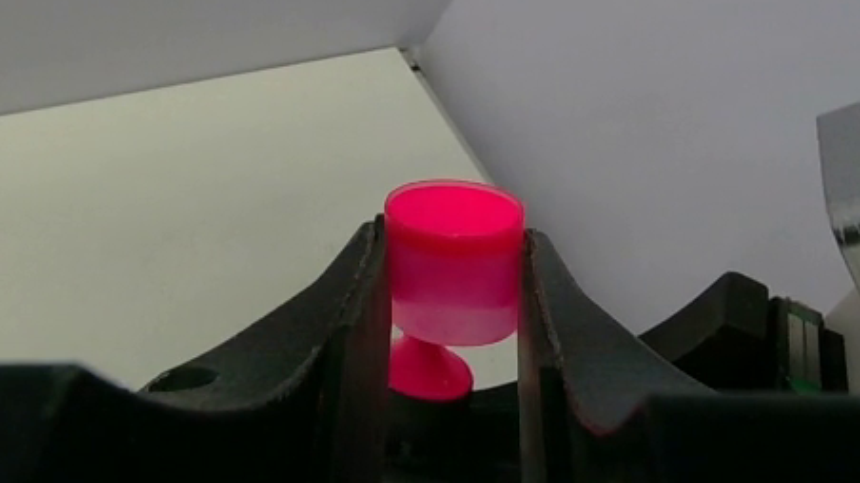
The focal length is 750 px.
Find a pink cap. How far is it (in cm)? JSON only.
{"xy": [453, 229], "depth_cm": 13.3}
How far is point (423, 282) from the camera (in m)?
0.136
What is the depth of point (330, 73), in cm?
80.8
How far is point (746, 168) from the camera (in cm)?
68.0
